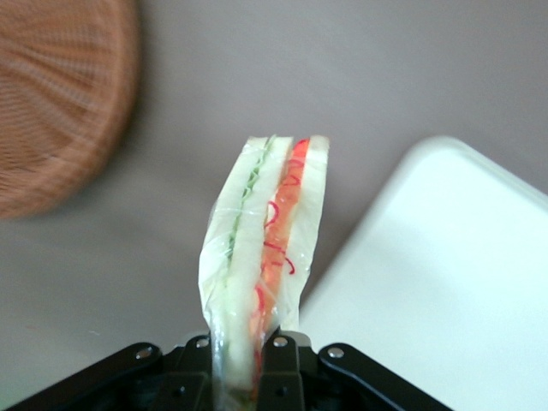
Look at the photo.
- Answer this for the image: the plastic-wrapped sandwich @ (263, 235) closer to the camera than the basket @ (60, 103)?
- yes
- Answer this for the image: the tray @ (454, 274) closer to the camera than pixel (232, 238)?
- no
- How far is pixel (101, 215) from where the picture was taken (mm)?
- 326 millimetres
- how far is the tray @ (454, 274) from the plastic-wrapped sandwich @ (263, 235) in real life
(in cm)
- 25.3 centimetres
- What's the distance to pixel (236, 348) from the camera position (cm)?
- 11.2 centimetres
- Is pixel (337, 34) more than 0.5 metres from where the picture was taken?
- no
